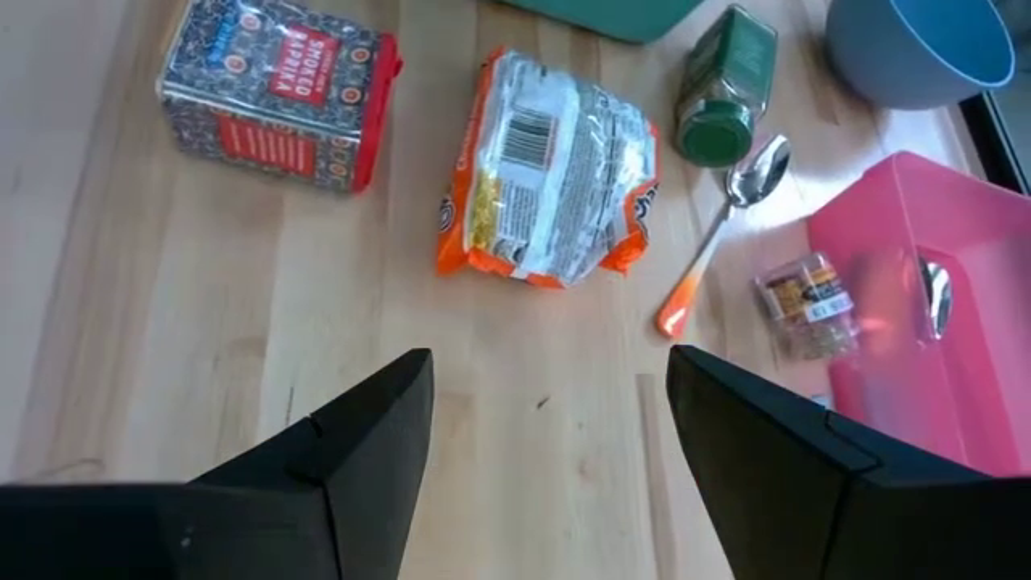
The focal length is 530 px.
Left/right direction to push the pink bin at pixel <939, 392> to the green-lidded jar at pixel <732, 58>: left.
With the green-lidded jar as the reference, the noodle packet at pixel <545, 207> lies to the left in the picture.
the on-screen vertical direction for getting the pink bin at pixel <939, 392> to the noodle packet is up
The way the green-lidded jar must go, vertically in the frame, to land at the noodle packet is down.
